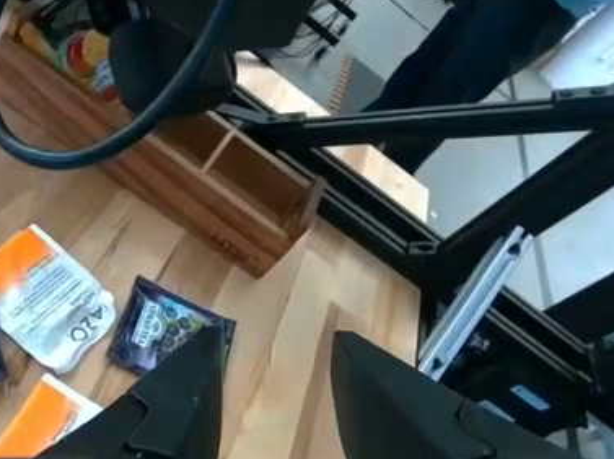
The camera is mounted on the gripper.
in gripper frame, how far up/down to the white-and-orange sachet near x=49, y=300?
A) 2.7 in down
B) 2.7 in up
A

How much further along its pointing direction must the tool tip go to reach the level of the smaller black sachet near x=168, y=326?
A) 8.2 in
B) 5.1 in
A

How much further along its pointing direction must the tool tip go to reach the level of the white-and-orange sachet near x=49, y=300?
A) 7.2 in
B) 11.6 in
A

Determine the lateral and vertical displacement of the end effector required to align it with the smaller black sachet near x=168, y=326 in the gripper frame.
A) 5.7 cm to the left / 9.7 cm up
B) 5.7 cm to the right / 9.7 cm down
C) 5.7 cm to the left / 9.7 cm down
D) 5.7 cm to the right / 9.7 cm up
C

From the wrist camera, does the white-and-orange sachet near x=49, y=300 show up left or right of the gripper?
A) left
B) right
A

